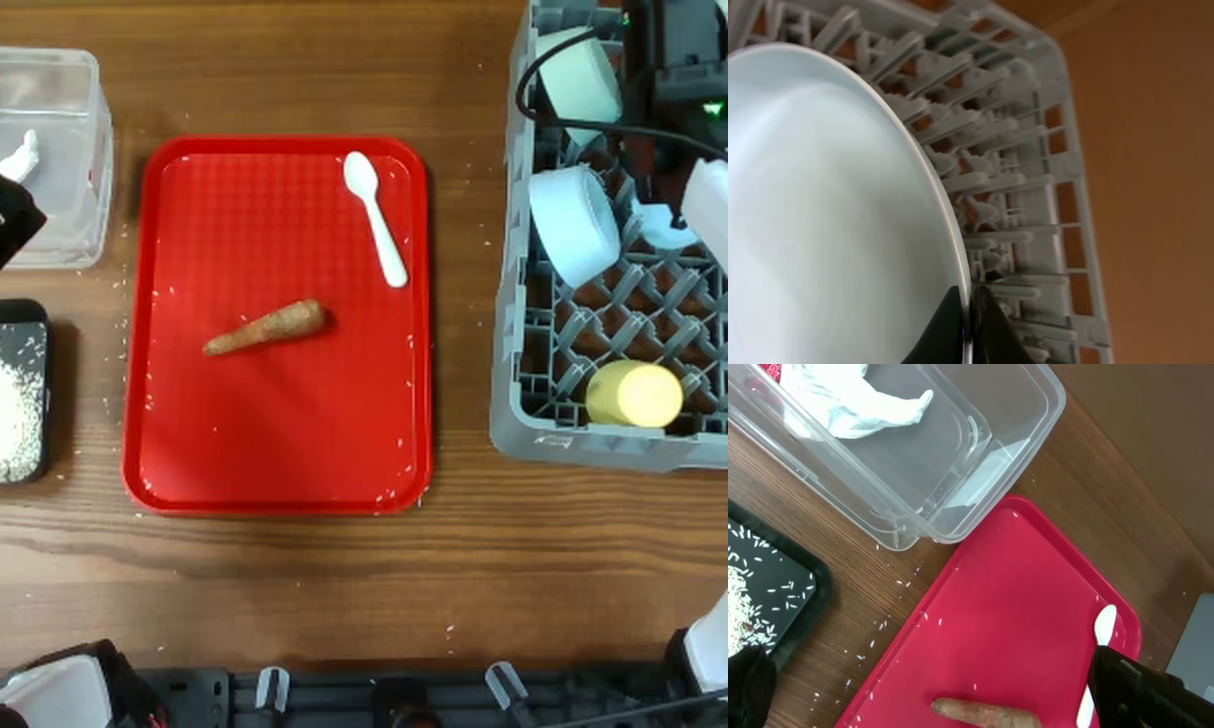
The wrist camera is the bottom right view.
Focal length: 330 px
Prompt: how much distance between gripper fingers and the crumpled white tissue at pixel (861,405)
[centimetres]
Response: The distance from the fingertips to the crumpled white tissue at pixel (861,405) is 27.4 cm.

